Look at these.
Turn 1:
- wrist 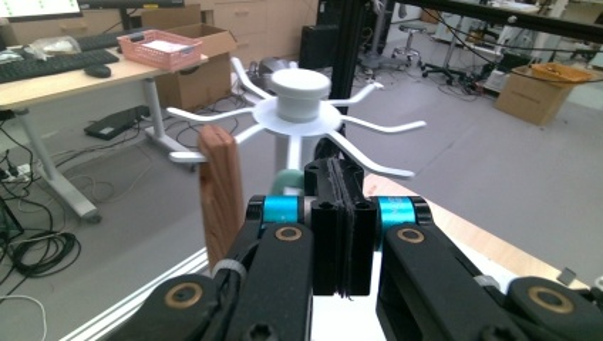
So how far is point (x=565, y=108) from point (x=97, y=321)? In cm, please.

404.8 centimetres

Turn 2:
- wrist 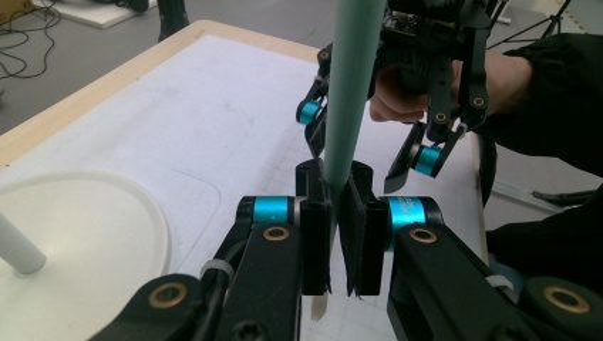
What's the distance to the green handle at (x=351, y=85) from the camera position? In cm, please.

6.9 centimetres

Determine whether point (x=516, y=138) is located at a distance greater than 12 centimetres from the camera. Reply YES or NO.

YES

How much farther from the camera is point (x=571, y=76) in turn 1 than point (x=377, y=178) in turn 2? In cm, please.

209.2 centimetres

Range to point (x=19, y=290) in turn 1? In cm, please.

113.3 centimetres

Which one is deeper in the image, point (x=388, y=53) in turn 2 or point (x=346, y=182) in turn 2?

point (x=388, y=53) in turn 2

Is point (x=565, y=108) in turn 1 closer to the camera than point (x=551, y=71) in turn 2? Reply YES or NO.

NO

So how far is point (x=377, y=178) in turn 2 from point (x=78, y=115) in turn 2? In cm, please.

40.2 centimetres

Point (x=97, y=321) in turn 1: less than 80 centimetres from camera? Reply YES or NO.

NO

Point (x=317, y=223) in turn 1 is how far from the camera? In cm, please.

8.5 centimetres

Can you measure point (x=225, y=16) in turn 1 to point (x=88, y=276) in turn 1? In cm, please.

219.6 centimetres

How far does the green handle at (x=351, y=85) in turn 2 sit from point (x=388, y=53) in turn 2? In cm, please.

15.5 centimetres

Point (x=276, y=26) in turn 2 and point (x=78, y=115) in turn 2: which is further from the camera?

point (x=276, y=26) in turn 2

